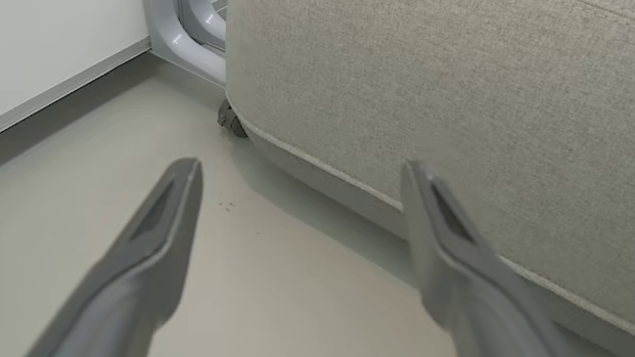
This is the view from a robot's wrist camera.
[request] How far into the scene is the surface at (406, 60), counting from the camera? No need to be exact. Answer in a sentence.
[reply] In camera coordinates, the surface at (406, 60) has a depth of 375 mm.
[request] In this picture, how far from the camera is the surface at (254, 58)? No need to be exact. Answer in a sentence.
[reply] The depth of the surface at (254, 58) is 465 mm.
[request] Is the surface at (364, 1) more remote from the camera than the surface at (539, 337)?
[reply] yes
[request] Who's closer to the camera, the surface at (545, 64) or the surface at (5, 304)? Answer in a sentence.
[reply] Comparing the surface at (545, 64) with the surface at (5, 304), the nearer to the camera is the surface at (545, 64).
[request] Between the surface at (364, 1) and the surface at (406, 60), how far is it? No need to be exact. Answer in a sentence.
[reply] The actual distance between the surface at (406, 60) and the surface at (364, 1) is close to 56 mm.
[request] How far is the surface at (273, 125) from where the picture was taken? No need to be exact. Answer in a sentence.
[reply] The photo places the surface at (273, 125) at a depth of 500 mm.
